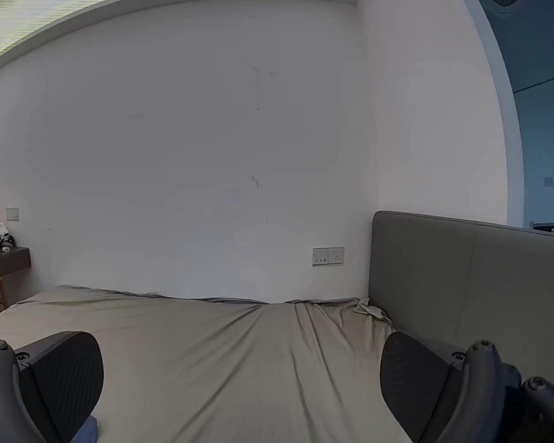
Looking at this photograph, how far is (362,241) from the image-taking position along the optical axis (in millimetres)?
1373

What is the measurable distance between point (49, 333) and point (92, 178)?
90.8 centimetres

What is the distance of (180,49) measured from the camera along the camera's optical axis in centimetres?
116.5

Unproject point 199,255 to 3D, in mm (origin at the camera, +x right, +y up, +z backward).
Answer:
(-411, -187, -1293)

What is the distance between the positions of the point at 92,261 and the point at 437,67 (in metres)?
2.008

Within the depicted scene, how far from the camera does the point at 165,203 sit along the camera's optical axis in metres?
1.248

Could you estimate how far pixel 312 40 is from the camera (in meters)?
1.241

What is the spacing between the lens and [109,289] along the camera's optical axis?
1.258 m

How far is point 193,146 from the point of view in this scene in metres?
1.235

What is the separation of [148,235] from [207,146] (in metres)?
0.588

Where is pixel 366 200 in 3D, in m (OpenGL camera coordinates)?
(0.504, 0.115, -1.353)

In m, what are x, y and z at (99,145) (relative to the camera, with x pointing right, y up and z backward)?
(-1.025, 0.450, -1.170)

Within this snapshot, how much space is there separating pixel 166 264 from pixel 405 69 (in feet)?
5.185

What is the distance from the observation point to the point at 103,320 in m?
0.913

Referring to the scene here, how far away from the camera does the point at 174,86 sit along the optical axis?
3.898ft

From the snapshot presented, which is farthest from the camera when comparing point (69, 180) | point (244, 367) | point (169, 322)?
point (69, 180)

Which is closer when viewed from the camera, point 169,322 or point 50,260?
point 169,322

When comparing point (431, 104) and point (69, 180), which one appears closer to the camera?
point (431, 104)

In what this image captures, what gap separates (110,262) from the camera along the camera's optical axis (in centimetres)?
124.3

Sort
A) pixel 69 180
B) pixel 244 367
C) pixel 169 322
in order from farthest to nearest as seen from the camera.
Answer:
pixel 69 180, pixel 169 322, pixel 244 367

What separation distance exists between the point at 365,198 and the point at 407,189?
299 millimetres

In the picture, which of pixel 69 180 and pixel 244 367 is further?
pixel 69 180

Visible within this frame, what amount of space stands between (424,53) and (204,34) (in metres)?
1.186
